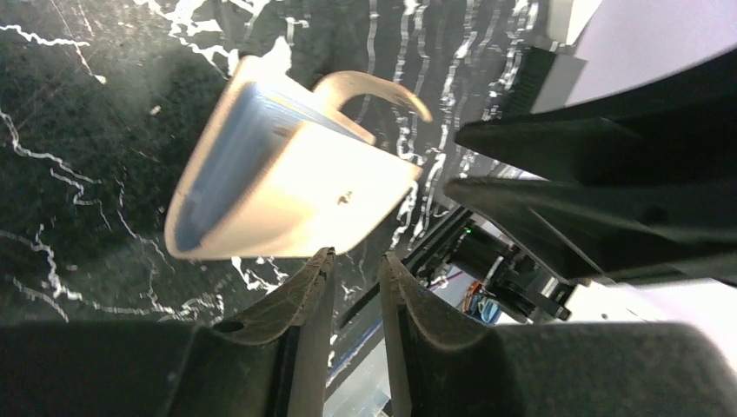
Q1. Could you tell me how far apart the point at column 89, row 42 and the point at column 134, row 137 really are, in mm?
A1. About 30 mm, straight-line.

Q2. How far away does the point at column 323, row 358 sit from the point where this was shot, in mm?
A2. It's about 112 mm away.

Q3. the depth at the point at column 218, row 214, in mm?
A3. Depth: 135 mm.

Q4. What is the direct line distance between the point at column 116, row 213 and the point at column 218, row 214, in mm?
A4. I get 33 mm.

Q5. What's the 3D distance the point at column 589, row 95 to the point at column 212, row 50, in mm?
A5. About 595 mm apart.

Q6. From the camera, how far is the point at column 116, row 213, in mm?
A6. Approximately 127 mm.

